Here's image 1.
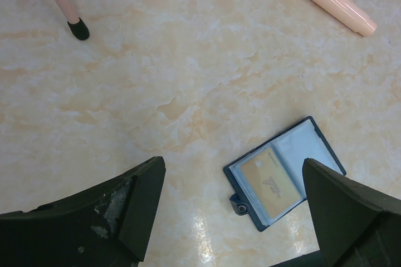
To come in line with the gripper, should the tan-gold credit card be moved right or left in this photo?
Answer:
Left.
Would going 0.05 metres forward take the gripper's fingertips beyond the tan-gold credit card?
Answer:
No.
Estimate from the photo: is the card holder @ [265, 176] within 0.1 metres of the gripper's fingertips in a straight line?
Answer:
No.
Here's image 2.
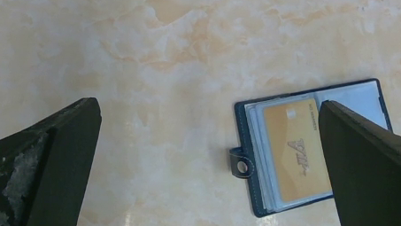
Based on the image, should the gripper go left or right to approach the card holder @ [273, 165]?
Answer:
Right.
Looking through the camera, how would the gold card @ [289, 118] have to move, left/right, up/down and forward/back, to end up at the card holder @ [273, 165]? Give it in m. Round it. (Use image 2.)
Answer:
Left: 0.02 metres / down: 0.04 metres / back: 0.01 metres.
